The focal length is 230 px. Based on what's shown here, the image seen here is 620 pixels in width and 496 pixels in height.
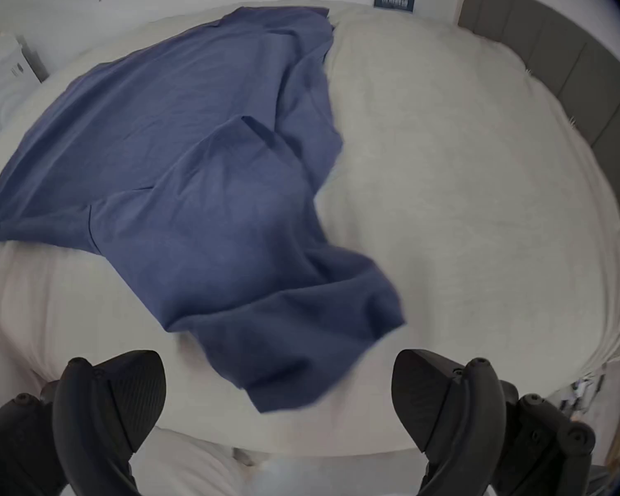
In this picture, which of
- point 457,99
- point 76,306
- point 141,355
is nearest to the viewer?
point 141,355

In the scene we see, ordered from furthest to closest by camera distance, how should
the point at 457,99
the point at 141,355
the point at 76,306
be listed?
1. the point at 457,99
2. the point at 76,306
3. the point at 141,355

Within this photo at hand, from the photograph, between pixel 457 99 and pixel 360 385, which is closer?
pixel 360 385

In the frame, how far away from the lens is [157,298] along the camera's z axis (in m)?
0.125

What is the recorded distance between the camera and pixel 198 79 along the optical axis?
21.2 cm

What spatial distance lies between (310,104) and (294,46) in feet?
0.502

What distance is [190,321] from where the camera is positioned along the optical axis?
0.403 feet

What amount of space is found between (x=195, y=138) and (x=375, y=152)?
15.6 cm

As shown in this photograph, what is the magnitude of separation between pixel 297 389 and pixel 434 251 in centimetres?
12.8

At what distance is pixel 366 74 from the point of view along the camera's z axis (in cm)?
22.7

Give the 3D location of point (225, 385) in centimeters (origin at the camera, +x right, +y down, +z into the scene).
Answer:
(-4.9, 8.4, 11.9)

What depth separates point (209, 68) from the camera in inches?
8.74

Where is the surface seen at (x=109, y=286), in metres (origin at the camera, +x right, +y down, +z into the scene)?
(-0.143, 0.029, 0.125)

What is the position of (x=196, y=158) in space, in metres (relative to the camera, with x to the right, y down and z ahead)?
(-0.089, -0.073, 0.163)

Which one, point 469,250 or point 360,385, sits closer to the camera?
point 360,385

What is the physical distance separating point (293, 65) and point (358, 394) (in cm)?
32.2

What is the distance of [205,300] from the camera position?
13.0cm

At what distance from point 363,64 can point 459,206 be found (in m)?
0.215

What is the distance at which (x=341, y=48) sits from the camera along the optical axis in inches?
9.96

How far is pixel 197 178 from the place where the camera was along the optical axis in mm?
158

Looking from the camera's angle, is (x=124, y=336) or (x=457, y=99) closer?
(x=124, y=336)

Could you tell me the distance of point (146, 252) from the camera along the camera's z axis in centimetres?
13.6

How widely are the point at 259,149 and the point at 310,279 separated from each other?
0.110 metres
